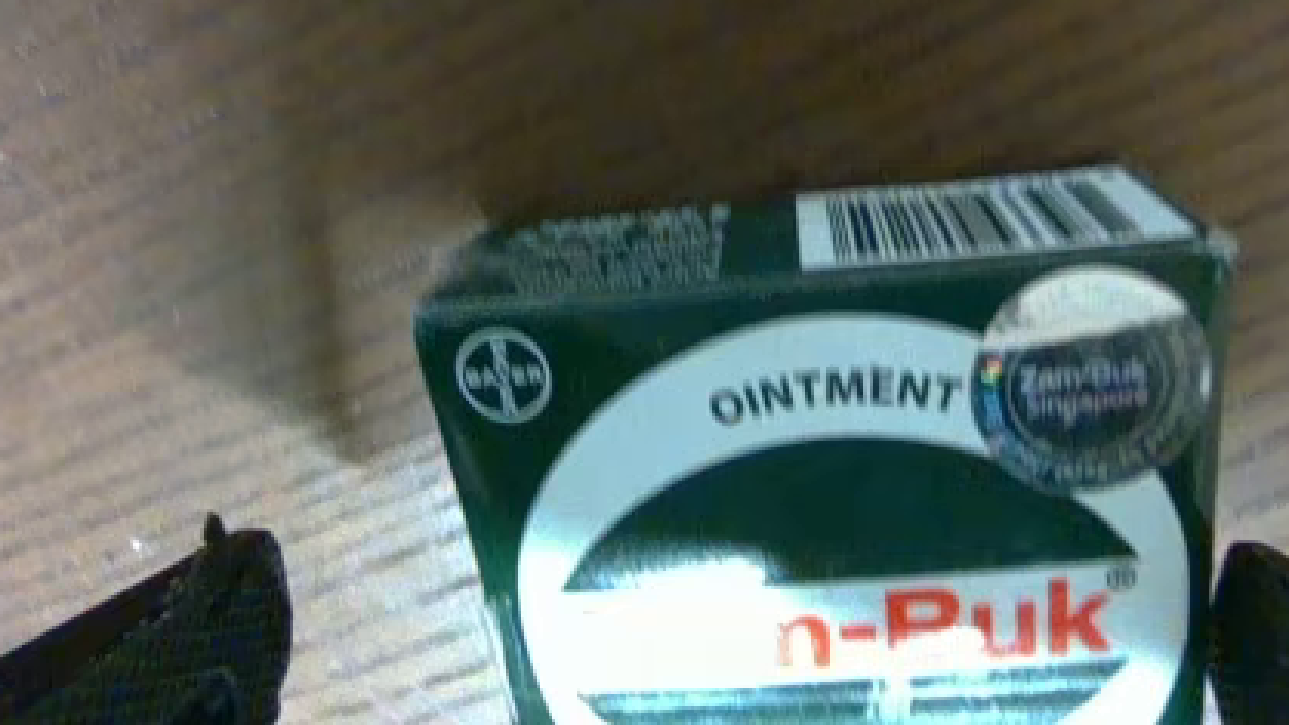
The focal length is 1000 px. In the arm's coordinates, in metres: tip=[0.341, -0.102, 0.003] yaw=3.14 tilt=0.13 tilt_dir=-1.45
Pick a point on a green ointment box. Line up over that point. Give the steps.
Green ointment box: pixel (827, 411)
Going straight down, the gripper lands at: (744, 619)
Error right in the picture ~ 0.007 m
Error up in the picture ~ 0.027 m
Picture right, in the arm's axes = (cos(yaw), sin(yaw)) = (cos(3.14), sin(3.14)) = (-1.000, 0.002)
Picture up, in the arm's axes = (-sin(yaw), cos(yaw)) = (-0.002, -1.000)
Move = error right * picture right + error up * picture up = 0.007 * (-1.000, 0.002) + 0.027 * (-0.002, -1.000) = (-0.007, -0.027) m
Goal = tip + move = (0.341, -0.102) + (-0.007, -0.027) = (0.334, -0.129) m
Distance to move = sqrt((-0.007)**2 + (-0.027)**2) = 0.028 m
Lined up before the move (within 0.02 m)? 0.028 >= 0.02, so no
